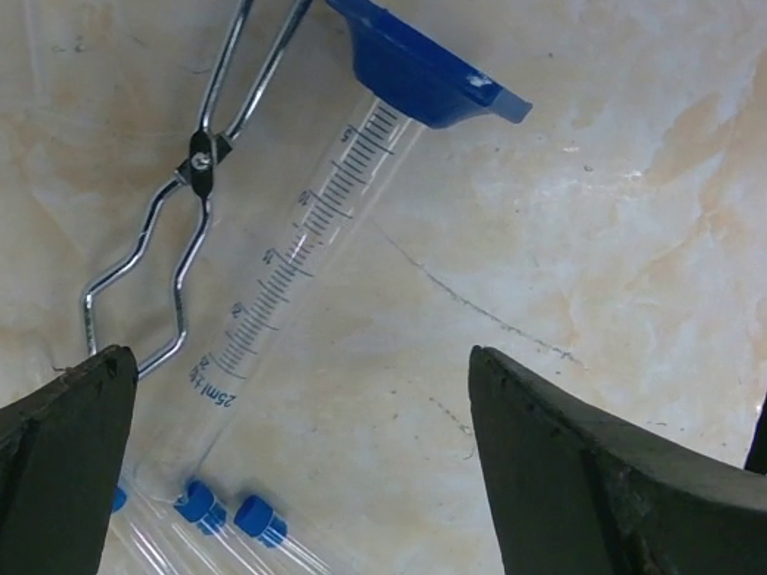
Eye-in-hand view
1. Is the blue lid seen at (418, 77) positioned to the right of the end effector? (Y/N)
Y
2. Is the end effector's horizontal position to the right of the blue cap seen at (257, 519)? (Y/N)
Y
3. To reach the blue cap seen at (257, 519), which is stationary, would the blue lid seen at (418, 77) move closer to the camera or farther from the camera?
farther
